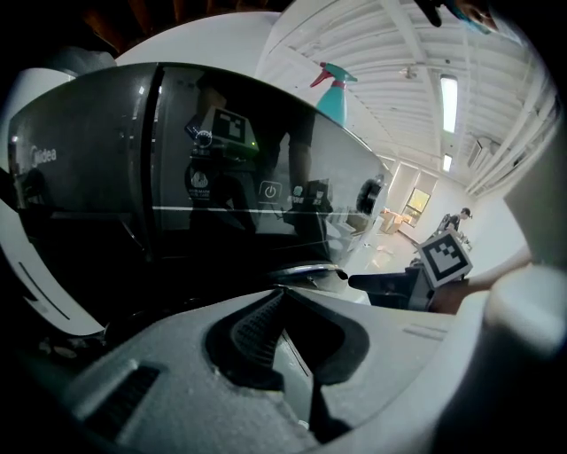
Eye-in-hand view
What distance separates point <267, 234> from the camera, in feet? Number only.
0.4
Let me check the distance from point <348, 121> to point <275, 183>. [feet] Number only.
16.2
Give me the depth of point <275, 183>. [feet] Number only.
0.4
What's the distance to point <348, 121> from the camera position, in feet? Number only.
10.9
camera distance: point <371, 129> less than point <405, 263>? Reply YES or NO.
NO.
